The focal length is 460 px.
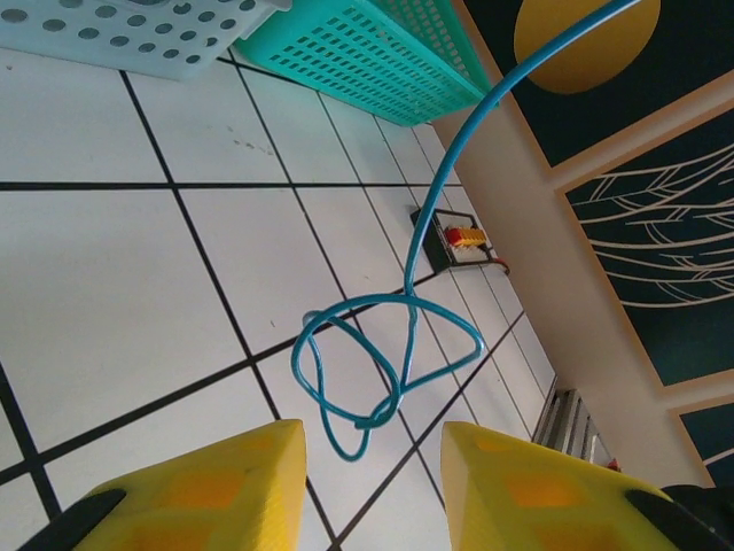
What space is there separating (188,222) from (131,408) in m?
0.100

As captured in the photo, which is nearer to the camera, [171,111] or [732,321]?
[171,111]

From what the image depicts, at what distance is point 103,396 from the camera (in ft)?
0.553

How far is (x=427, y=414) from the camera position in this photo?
336 mm

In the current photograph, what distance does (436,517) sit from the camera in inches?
11.60

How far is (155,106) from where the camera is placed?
24.9cm

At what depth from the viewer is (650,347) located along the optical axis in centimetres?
63.6

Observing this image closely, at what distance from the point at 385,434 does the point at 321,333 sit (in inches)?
3.03

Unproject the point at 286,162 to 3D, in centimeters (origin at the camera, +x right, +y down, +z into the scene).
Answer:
(-5.7, -8.3, 32.6)

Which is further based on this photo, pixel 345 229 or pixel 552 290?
pixel 552 290

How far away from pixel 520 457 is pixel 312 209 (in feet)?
0.899

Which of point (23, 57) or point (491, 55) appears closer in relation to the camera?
point (23, 57)

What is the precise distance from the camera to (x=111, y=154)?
215 millimetres

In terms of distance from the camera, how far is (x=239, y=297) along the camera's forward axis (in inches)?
9.48

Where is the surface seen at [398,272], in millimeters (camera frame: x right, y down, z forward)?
(29, -5, 394)

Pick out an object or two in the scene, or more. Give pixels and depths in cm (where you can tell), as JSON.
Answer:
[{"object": "white-tiled desk", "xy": [115, 287], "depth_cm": 19.0}, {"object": "dark blue cable", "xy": [410, 287]}]

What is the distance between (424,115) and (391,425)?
0.366 m

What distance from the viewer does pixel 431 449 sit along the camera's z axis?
1.055 ft
